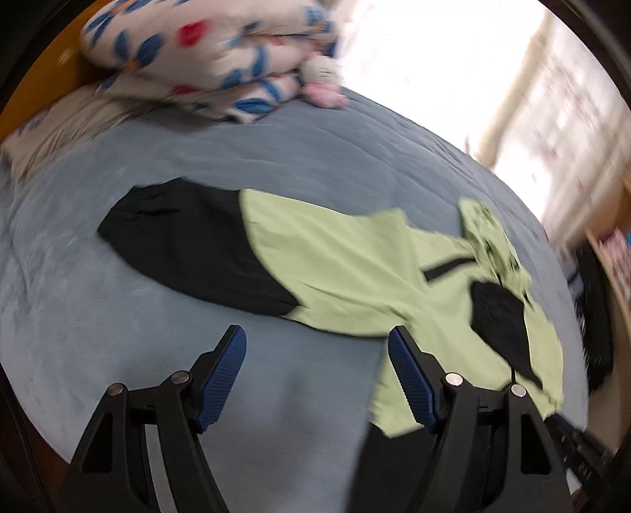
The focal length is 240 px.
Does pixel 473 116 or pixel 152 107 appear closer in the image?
pixel 152 107

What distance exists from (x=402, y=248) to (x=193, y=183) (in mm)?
324

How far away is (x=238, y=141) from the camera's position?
434 millimetres

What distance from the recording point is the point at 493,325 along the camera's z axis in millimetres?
341

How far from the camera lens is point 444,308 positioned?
0.319 metres

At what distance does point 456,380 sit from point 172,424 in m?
0.091

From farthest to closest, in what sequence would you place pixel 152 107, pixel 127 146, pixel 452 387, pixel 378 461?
pixel 152 107 > pixel 127 146 > pixel 378 461 > pixel 452 387

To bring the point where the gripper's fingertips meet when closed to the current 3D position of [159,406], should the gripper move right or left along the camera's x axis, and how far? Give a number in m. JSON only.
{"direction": "left", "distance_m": 0.048}

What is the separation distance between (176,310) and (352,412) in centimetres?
20.0

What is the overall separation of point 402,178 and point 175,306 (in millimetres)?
548

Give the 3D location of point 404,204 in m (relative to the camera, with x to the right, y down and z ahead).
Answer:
(0.187, -0.132, 0.470)

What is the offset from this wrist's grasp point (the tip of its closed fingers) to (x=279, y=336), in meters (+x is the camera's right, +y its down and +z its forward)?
(-0.034, 0.032, 0.099)

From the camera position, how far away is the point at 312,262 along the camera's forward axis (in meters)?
0.291

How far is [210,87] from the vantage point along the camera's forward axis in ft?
1.171

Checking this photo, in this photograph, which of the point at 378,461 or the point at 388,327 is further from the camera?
the point at 388,327

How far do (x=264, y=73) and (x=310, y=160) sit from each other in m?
0.262

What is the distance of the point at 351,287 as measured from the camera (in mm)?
281

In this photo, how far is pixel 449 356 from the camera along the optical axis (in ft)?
0.897

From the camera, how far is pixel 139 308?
0.661ft

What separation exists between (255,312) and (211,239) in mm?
104

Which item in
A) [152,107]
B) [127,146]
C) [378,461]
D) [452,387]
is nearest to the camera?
[452,387]

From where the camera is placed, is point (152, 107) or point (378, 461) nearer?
point (378, 461)

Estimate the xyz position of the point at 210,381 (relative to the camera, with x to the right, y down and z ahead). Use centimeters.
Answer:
(-3.5, 3.9, 7.1)

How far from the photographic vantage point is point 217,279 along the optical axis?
0.787 feet

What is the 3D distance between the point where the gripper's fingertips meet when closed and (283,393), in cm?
10.6

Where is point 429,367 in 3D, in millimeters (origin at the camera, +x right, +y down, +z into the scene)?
(43, 37, 77)

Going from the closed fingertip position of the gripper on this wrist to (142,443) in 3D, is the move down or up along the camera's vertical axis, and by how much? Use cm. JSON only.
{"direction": "down", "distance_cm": 2.4}
